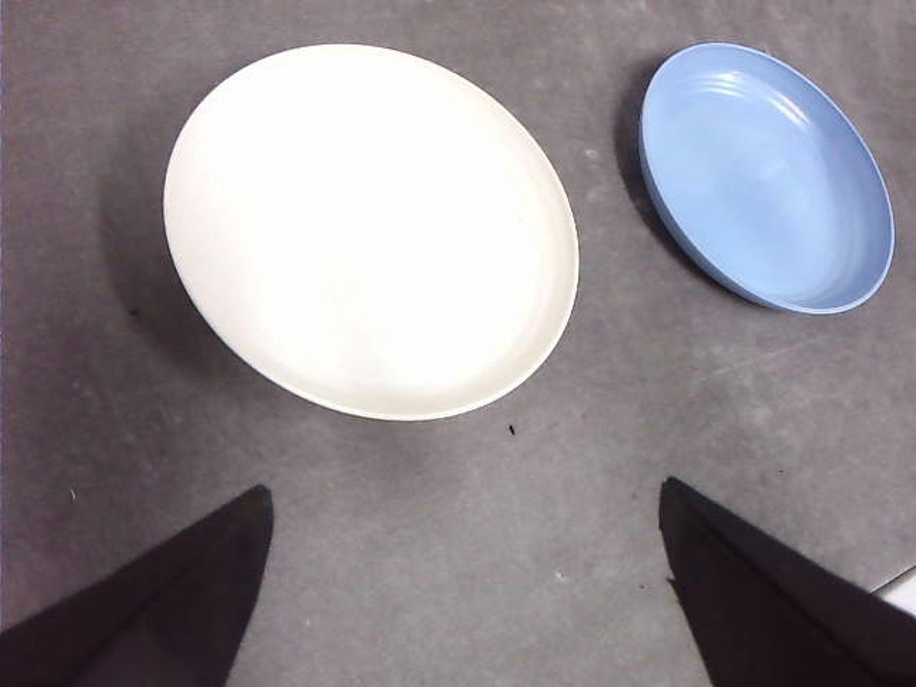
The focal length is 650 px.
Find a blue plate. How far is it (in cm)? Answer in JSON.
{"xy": [766, 175], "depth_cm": 45.8}
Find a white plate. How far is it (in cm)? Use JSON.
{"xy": [369, 229], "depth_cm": 33.9}
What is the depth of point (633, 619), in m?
0.319
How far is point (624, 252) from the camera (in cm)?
39.6
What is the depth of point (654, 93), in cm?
42.0
